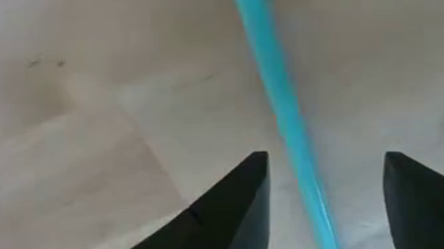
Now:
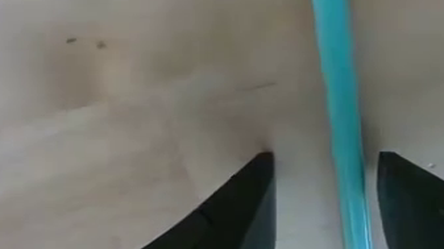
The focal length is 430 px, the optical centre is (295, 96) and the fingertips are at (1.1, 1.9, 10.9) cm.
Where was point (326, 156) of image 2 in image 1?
[273, 134]
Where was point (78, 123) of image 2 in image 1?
[52, 132]
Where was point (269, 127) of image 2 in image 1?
[218, 113]
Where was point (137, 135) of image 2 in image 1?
[106, 135]
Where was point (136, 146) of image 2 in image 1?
[107, 145]
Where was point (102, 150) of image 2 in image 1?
[78, 152]
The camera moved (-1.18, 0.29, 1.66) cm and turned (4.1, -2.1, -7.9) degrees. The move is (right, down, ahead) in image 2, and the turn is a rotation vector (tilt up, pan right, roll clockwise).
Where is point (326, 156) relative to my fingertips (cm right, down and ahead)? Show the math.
In image 1: (273, 134)
Lens distortion: small
Without the rotation = (273, 134) rotated by (-4.1, 2.1, 7.9) degrees = (281, 163)
Disparity in x = 281 - 326 = -45 px
Pixels from centre = 281 - 295 = -14 px
Depth = (focal length · move right - pixels from centre · move ahead) / disparity = (430 · (-1.18) - (-14) · 1.66) / (-45) = (-507.4 - (-23.24)) / (-45) = -484.16 / (-45) = 10.8 cm
Right of the camera = (x - centre x) · depth / focal length = (326 - 295) · 10.8 / 430 = 0.8 cm
Down from the camera = (y - centre y) · depth / focal length = (156 - 96) · 10.8 / 430 = 1.5 cm
From the fingertips = (right, down, depth) - fingertips = (0.8, 1.5, 10.8) - (1.1, 1.9, 10.9) = (-0.3, -0.4, -0.1) cm
Would the fingertips close on that exact spot? yes
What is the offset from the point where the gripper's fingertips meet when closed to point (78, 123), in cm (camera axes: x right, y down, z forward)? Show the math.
In image 1: (52, 132)
Lens distortion: small
Without the rotation = (52, 132) rotated by (-4.1, 2.1, 7.9) degrees = (66, 130)
Disparity in x = 66 - 78 = -12 px
Pixels from centre = 66 - 295 = -229 px
Depth = (focal length · move right - pixels from centre · move ahead) / disparity = (430 · (-1.18) - (-229) · 1.66) / (-12) = (-507.4 - (-380.14)) / (-12) = -127.26 / (-12) = 10.6 cm
Right of the camera = (x - centre x) · depth / focal length = (78 - 295) · 10.6 / 430 = -5.3 cm
Down from the camera = (y - centre y) · depth / focal length = (123 - 96) · 10.6 / 430 = 0.7 cm
From the fingertips = (right, down, depth) - fingertips = (-5.3, 0.7, 10.6) - (1.1, 1.9, 10.9) = (-6.4, -1.2, -0.3) cm
Would the fingertips close on that exact spot? no
